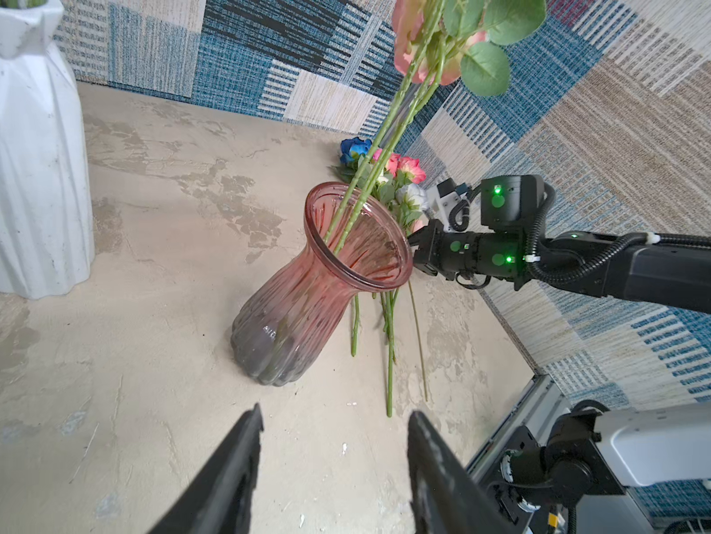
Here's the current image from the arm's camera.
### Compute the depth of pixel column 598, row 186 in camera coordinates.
612 millimeters.

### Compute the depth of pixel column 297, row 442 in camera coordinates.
332 millimeters.

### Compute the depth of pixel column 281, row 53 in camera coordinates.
586 millimeters.

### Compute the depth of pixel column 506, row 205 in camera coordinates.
389 millimeters.

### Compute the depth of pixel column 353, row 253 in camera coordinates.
282 millimeters.

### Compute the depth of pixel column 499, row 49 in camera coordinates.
219 millimeters.

